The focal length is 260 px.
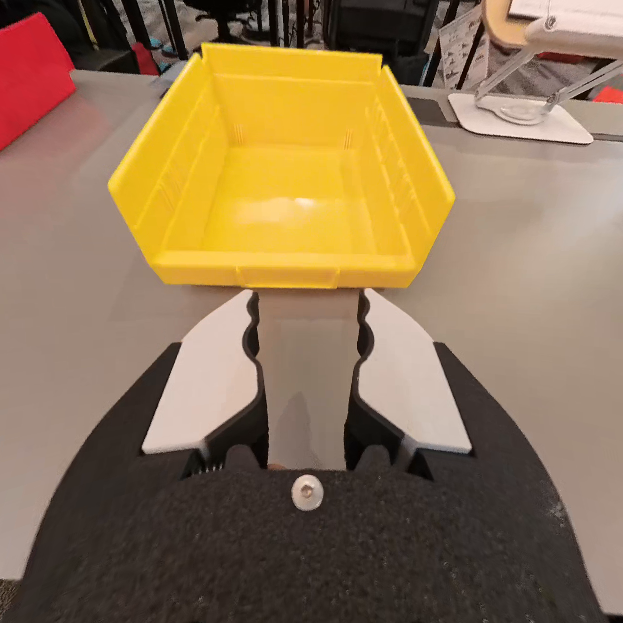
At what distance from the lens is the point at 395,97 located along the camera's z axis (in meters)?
0.259

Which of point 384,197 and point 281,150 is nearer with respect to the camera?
point 384,197

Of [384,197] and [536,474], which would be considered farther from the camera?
[384,197]

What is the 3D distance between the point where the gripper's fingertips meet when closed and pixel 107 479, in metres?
0.108

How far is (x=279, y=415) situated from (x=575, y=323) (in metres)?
0.281

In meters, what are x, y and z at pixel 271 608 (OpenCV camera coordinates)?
(-0.006, 0.042, 0.037)

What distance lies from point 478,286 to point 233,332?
25.9 centimetres

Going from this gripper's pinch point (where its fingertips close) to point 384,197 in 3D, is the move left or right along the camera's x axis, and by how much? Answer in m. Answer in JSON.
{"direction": "right", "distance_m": 0.076}

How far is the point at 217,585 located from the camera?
1.53 inches

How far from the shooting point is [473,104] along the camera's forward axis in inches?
19.64

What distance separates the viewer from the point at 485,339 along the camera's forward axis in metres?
0.230

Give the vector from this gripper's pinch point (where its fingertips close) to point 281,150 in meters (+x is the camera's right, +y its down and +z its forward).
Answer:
(-0.042, -0.225, 0.236)

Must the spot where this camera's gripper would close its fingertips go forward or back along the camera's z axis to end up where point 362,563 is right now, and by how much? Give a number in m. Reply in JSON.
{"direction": "back", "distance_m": 0.102}

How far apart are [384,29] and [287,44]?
101.8cm

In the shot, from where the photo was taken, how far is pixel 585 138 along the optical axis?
0.445 metres

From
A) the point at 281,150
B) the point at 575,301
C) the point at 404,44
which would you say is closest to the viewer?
the point at 575,301

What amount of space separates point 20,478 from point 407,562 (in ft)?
0.776

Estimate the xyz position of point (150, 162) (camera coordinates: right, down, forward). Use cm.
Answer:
(-11.7, -10.9, 19.1)

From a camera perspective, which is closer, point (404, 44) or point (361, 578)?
point (361, 578)

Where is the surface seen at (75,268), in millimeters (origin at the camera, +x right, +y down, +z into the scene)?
(-225, -41, 249)

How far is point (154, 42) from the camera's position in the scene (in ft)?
8.521

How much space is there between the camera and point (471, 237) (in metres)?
0.301

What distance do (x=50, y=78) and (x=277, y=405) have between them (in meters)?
0.658

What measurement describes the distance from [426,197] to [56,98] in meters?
0.629

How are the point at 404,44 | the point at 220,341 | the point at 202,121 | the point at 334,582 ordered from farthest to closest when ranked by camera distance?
the point at 404,44
the point at 202,121
the point at 220,341
the point at 334,582

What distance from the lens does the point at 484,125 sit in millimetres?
452

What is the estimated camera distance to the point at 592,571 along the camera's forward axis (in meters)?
0.151
